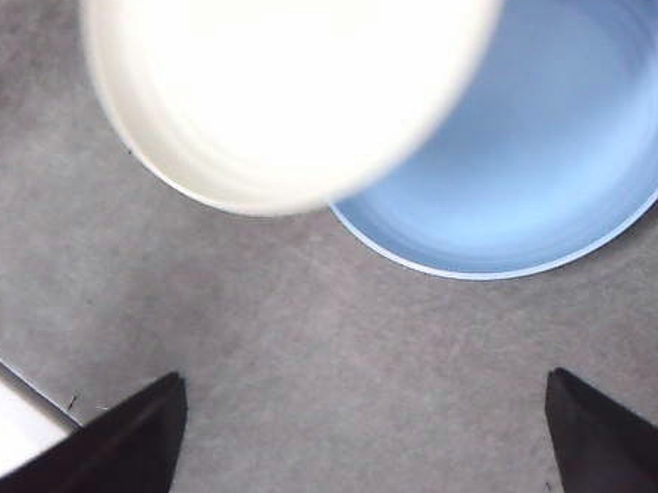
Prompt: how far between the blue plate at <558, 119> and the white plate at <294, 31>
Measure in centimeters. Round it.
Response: ~15 cm

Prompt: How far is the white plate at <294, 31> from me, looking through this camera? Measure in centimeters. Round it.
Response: 28 cm from the camera.

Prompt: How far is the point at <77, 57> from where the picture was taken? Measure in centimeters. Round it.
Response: Around 47 cm.

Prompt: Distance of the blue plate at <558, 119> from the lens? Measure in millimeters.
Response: Maybe 336 mm.

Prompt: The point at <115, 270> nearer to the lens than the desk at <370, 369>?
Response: No

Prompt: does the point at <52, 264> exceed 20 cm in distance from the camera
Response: Yes

